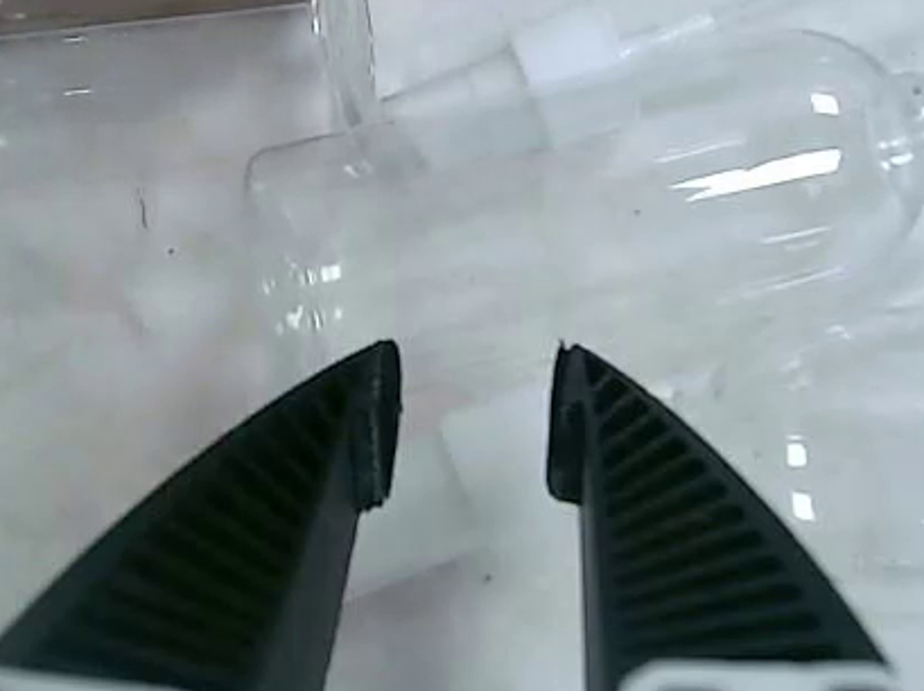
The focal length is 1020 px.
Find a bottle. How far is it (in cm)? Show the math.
Position in the image: (638, 208)
Edges: (614, 64), (677, 358)
Size in the image = √((677 − 614)² + (358 − 64)²) = 301 px
Physical size ≈ 6.2 cm
Distance from the camera = focal length × physical size ÷ size in the image = 1020 × 6.2 ÷ 301 = 21.0 cm
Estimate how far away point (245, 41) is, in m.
0.226
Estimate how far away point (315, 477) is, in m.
0.114
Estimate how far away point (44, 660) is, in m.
0.082
